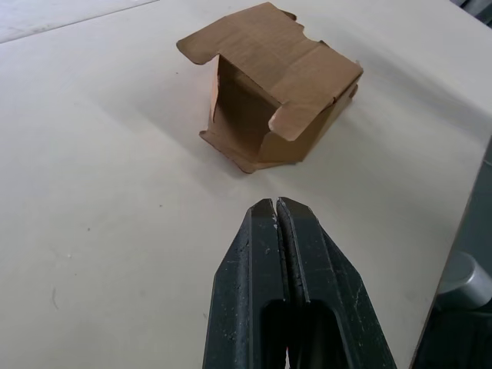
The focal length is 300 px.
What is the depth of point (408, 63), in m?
0.409
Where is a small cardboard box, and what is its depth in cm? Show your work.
Pixel: (282, 88)
Edges: (195, 32), (321, 134)
Apparent size = √((321 - 195)² + (134 - 32)²) = 162 px
True size ≈ 12.2 cm
Depth = focal length × true size / apparent size = 300 × 12.2 / 162 = 22.6 cm
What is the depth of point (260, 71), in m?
0.213
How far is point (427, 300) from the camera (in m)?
0.225
